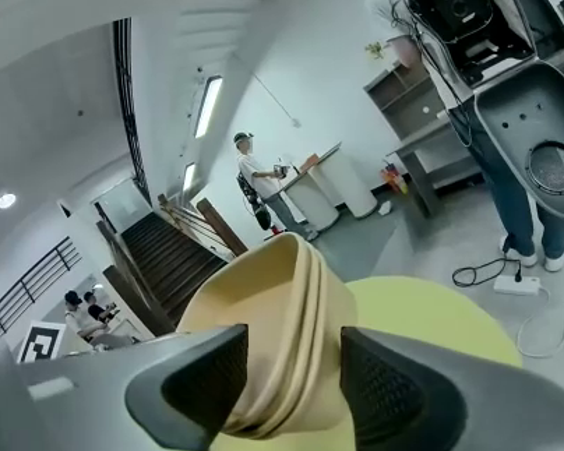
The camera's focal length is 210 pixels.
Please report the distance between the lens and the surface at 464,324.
20.3 cm

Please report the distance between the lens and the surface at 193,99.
254.2 cm

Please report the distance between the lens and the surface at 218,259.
316.8 cm

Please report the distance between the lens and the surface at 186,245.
371.7 cm

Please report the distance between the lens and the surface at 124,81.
227.5 cm

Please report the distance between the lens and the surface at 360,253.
141.3 cm

